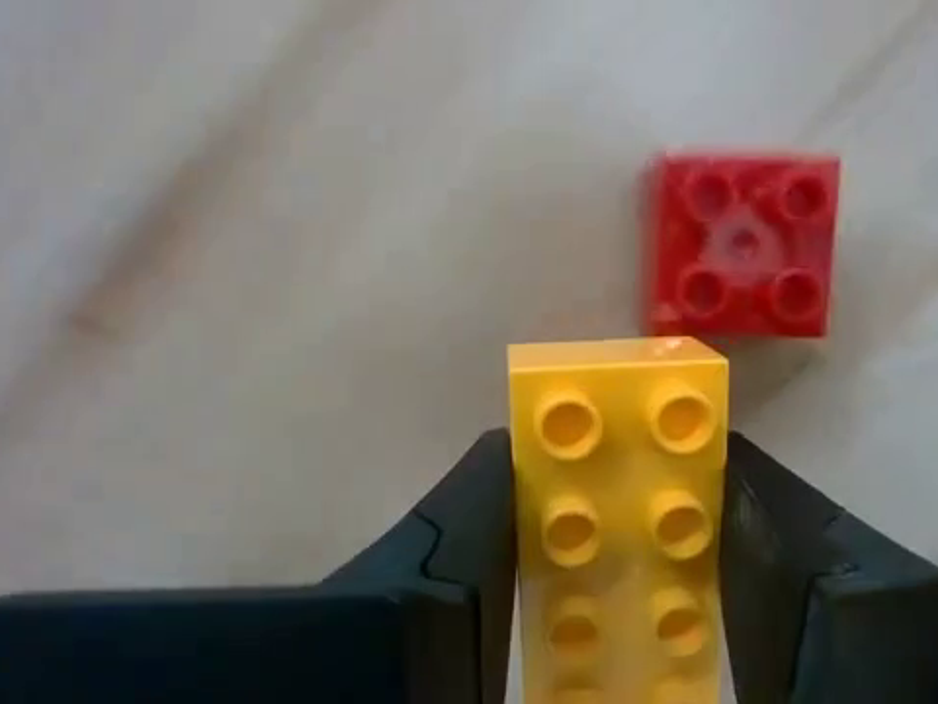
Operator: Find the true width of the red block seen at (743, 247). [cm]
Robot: 3.2 cm.
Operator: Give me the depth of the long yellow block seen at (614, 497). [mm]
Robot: 91 mm.
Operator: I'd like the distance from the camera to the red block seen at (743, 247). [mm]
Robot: 109 mm.
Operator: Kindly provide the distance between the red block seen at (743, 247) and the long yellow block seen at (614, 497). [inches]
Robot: 2.0 in.
